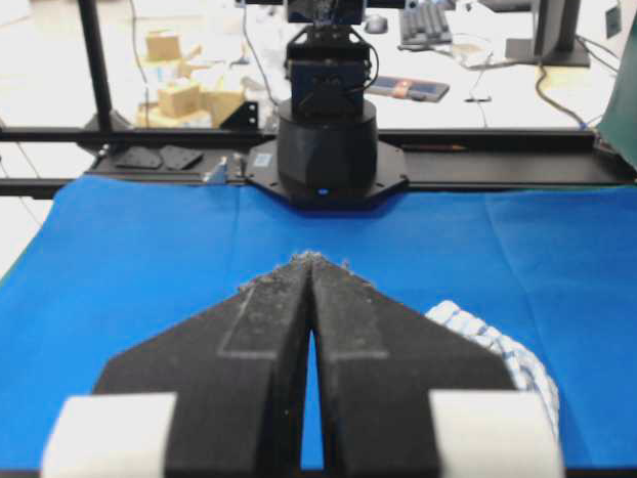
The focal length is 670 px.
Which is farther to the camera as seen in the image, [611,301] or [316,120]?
[316,120]

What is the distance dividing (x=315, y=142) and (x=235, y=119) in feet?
0.80

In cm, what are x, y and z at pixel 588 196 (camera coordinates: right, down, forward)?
(31.8, -5.1, 78.5)

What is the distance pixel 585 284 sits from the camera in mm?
642

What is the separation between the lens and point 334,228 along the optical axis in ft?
2.38

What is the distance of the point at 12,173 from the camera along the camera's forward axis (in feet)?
2.86

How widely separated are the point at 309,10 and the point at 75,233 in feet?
1.11

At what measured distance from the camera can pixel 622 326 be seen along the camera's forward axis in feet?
1.93

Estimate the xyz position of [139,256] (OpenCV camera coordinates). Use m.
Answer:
(-0.182, 0.018, 0.679)

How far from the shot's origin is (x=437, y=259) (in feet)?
2.22

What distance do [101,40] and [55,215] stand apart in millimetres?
281

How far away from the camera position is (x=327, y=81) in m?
0.72

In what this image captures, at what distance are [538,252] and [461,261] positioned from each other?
0.09 m

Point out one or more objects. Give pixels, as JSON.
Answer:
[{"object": "towel", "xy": [512, 356]}]

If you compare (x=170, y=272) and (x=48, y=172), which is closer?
(x=170, y=272)

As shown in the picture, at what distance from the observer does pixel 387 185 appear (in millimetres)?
775

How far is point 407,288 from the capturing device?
633 millimetres

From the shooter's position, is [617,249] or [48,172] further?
[48,172]
